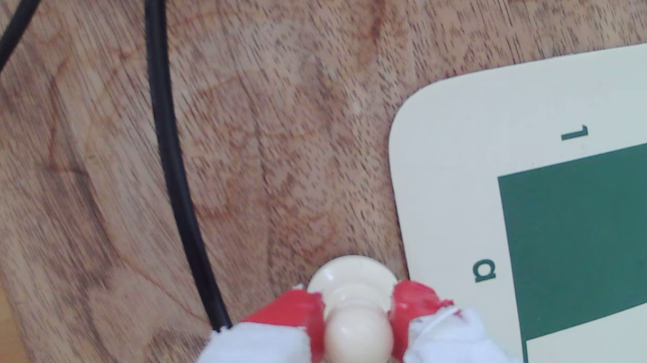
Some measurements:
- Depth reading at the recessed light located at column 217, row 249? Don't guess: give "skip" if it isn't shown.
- skip
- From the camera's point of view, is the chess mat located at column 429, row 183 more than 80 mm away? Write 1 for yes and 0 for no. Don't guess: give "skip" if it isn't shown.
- 1
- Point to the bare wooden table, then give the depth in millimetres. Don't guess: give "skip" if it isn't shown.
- column 291, row 39, 128 mm
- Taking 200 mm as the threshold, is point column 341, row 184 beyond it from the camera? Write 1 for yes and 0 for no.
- 0
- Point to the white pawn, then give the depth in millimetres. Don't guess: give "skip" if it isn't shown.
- column 357, row 314, 108 mm
